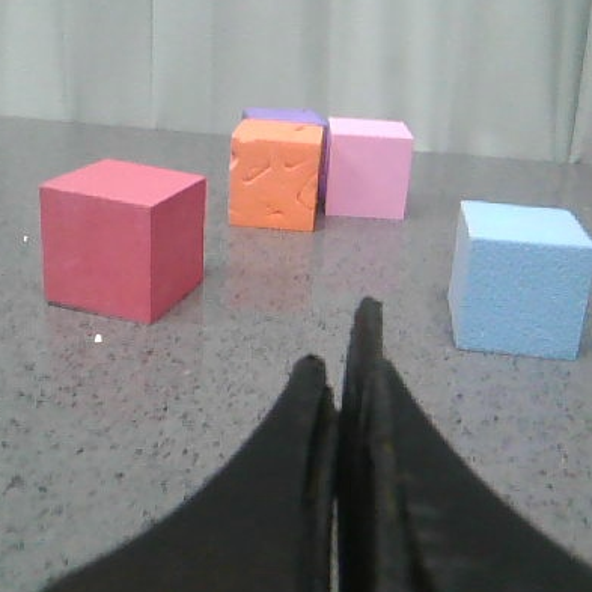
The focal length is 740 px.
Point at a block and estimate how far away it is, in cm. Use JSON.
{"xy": [121, 223], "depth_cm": 35.2}
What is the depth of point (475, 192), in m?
0.647
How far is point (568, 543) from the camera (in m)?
0.245
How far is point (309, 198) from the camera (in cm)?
50.5
